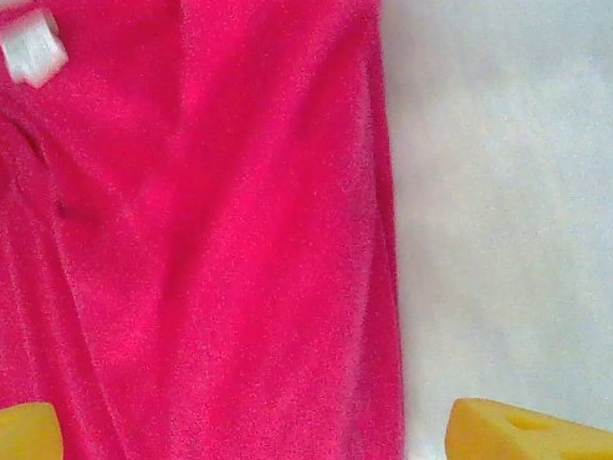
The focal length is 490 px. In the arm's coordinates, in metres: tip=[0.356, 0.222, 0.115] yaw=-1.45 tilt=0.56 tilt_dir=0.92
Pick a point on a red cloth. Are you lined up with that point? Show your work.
Red cloth: pixel (177, 219)
Spot straight below the gripper: (354, 323)
Error right in the picture: about -0.068 m
Error up in the picture: about 0.036 m
Picture right, in the arm's axes = (cos(yaw), sin(yaw)) = (cos(-1.45), sin(-1.45)) = (0.121, -0.993)
Picture up, in the arm's axes = (-sin(yaw), cos(yaw)) = (0.993, 0.121)
Move = error right * picture right + error up * picture up = -0.068 * (0.121, -0.993) + 0.036 * (0.993, 0.121) = (0.028, 0.072) m
New position = tip + move = (0.356, 0.222) + (0.028, 0.072) = (0.384, 0.294) m
Length of the move = sqrt(0.028^2 + 0.072^2) = 0.077 m
Lined up (within 0.02 m)? 0.077 >= 0.02, so no
